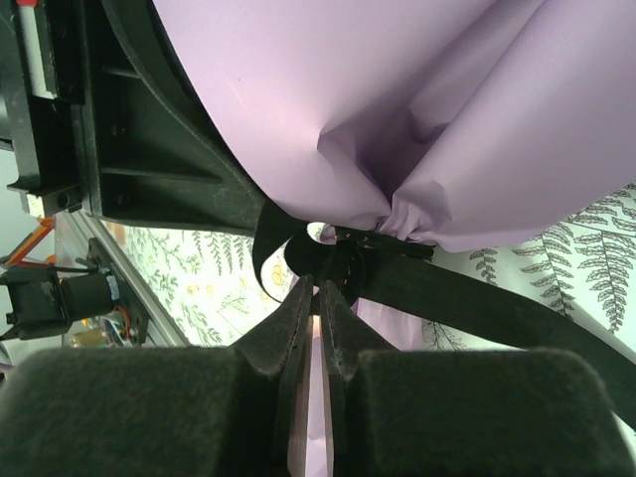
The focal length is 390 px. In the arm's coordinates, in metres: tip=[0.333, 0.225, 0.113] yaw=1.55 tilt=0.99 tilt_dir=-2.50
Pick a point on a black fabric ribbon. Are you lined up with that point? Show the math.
Black fabric ribbon: at (381, 268)
Going straight down, the gripper lands at: (399, 263)
Gap right in the image ≈ -0.009 m
Gap up in the image ≈ -0.004 m
Image right, in the arm's axes = (cos(yaw), sin(yaw)) = (cos(1.55), sin(1.55)) = (0.021, 1.000)
Image up, in the arm's axes = (-sin(yaw), cos(yaw)) = (-1.000, 0.021)
Move = gap right × image right + gap up × image up = -0.009 × (0.021, 1.000) + (-0.004) × (-1.000, 0.021) = (0.004, -0.009) m
Target = tip + move = (0.333, 0.225) + (0.004, -0.009) = (0.337, 0.216) m
Distance to move = √(0.004² + (-0.009)²) = 0.010 m
Lined up (within 0.02 m)? 0.010 < 0.02, so yes
